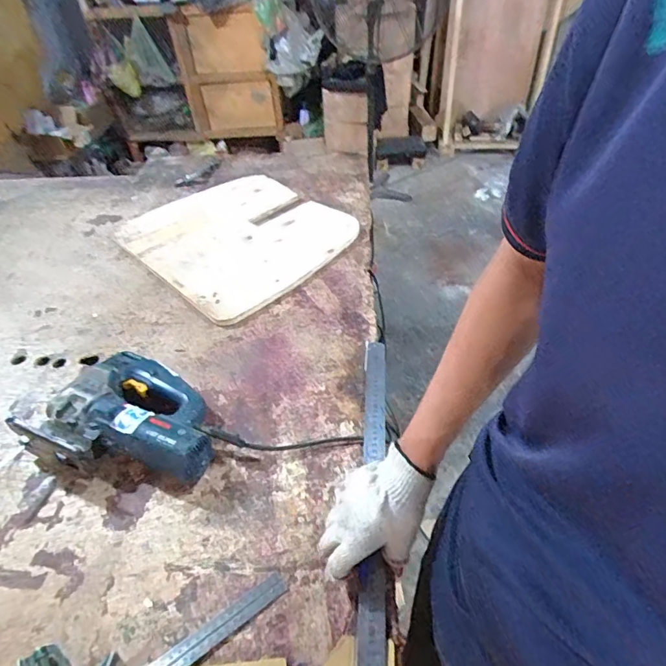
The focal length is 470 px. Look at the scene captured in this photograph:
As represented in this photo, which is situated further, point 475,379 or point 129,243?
point 129,243

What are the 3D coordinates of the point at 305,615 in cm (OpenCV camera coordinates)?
(-3.0, 30.3, 50.7)

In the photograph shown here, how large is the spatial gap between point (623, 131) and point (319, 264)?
2.430ft

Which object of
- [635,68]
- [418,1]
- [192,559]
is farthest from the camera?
[418,1]

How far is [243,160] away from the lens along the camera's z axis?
4.298ft

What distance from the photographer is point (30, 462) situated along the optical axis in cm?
65.2

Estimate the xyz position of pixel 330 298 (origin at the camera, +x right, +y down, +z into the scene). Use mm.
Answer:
(-4, -63, 877)

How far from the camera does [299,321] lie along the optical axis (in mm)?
837

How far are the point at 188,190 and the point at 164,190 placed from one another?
0.276 ft

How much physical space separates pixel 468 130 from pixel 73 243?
211.6cm

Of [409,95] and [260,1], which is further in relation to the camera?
[409,95]

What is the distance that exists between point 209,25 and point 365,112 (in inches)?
32.81

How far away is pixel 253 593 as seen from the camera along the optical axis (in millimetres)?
523

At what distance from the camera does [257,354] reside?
787 mm

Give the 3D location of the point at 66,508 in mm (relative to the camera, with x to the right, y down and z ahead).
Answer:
(-343, 225, 607)

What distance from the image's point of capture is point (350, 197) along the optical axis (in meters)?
1.127

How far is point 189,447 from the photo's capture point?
0.597 meters

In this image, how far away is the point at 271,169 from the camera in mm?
1215

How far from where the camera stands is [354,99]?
85.32 inches

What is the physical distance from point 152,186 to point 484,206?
156.6cm

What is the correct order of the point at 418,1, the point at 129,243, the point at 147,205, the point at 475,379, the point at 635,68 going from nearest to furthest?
1. the point at 635,68
2. the point at 475,379
3. the point at 129,243
4. the point at 147,205
5. the point at 418,1

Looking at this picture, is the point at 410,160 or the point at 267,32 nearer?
the point at 267,32

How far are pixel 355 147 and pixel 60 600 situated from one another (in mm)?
2207
